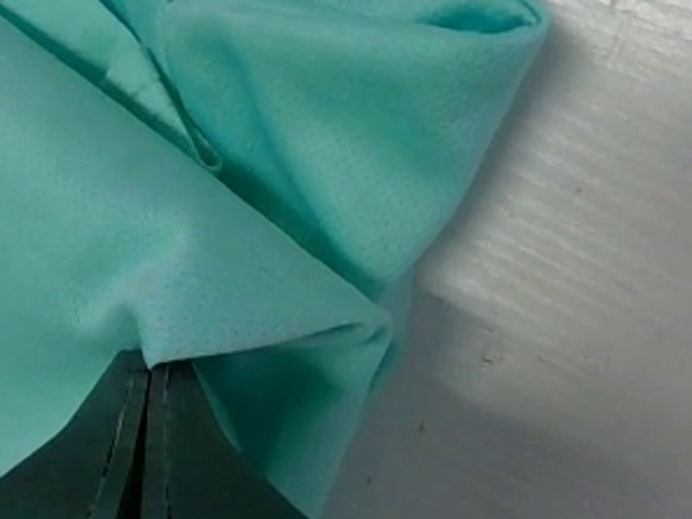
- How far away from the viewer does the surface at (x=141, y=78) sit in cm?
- 17.8 cm
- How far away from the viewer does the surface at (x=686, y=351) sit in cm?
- 16.9 cm
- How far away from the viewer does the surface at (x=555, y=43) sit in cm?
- 16.8 cm
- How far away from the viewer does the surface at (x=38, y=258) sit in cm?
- 16.4 cm
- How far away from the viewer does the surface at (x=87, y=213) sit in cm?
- 15.7 cm
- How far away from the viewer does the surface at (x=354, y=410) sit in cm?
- 16.3 cm
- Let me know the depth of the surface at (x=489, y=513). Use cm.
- 18.7 cm
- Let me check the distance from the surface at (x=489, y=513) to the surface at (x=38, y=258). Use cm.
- 10.1 cm
